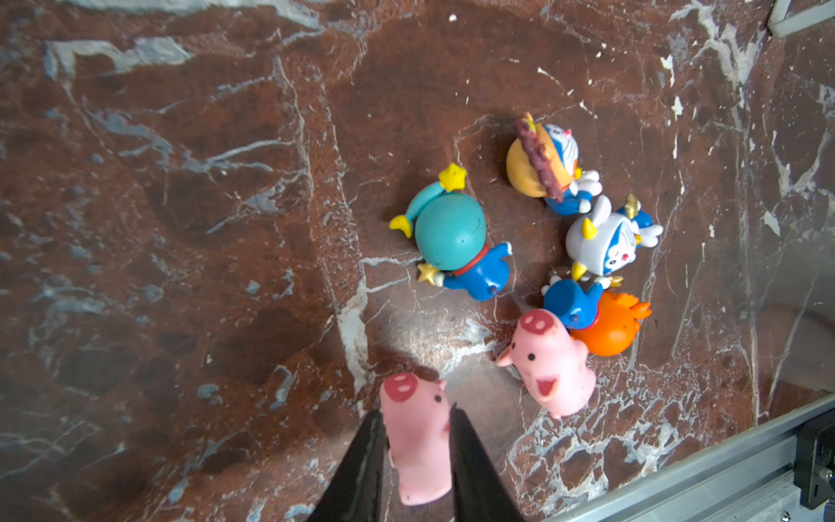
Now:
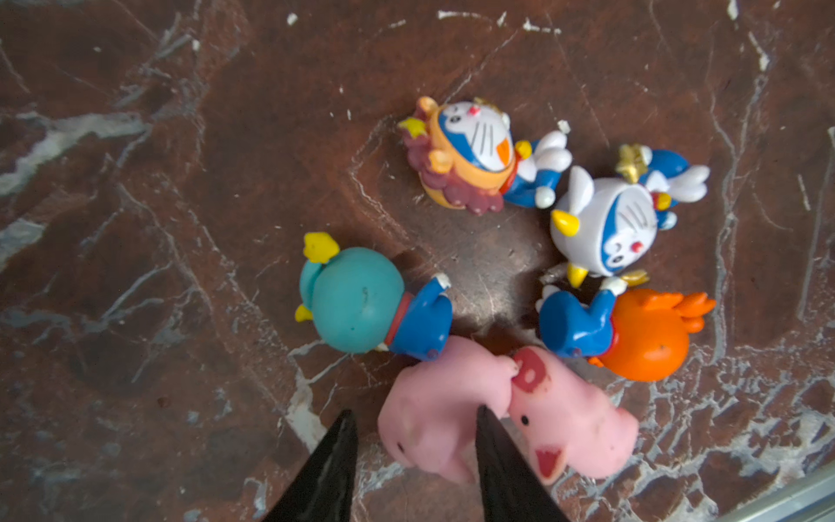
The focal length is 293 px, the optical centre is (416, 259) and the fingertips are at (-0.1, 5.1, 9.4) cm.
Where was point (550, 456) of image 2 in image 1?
[547, 383]
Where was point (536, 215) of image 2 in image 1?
[557, 226]
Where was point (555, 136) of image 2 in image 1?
[594, 173]
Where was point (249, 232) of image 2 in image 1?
[367, 147]
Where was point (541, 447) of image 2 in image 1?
[541, 377]
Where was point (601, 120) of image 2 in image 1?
[604, 182]
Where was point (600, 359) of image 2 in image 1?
[579, 333]
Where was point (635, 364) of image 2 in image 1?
[601, 341]
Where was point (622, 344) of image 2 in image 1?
[599, 324]
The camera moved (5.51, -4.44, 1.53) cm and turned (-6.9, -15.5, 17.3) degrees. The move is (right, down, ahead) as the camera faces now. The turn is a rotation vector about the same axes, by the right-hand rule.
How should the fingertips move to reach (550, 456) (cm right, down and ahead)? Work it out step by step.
In image 1: (547, 383)
Lens distortion: small
Corrected for the turn = (547, 383) rotated by (6.9, 15.5, -17.3) degrees = (683, 300)
Parallax in y = 300 - 456 = -156 px
Pixels from centre = 300 - 259 = 41 px
Depth = (focal length * move down - pixels from centre * move ahead) / parallax = (293 * (-4.44) - 41 * 1.53) / (-156) = (-1300.92 - 62.73) / (-156) = -1363.65 / (-156) = 8.7 cm
Right of the camera: about 4.0 cm
Down from the camera: about 5.5 cm
From the fingertips = (right, down, depth) - fingertips = (4.0, 5.5, 8.7) - (-0.1, 5.1, 9.4) = (4.1, 0.4, -0.7) cm
Between the fingers? maybe
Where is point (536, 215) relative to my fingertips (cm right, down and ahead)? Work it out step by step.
In image 1: (557, 226)
Lens distortion: small
Corrected for the turn = (557, 226) rotated by (6.9, 15.5, -17.3) degrees = (651, 116)
Parallax in x = 651 - 536 = 115 px
Pixels from centre = 651 - 416 = 235 px
Depth = (focal length * move right - pixels from centre * move ahead) / parallax = (293 * 5.51 - 235 * 1.53) / 115 = (1614.43 - 359.55) / 115 = 1254.88 / 115 = 10.9 cm
Right of the camera = (x - centre x) * depth / focal length = (536 - 416) * 10.9 / 293 = 4.5 cm
Down from the camera = (y - centre y) * depth / focal length = (215 - 259) * 10.9 / 293 = -1.6 cm
From the fingertips = (right, down, depth) - fingertips = (4.5, -1.6, 10.9) - (-0.1, 5.1, 9.4) = (4.6, -6.7, 1.5) cm
Between the fingers? no
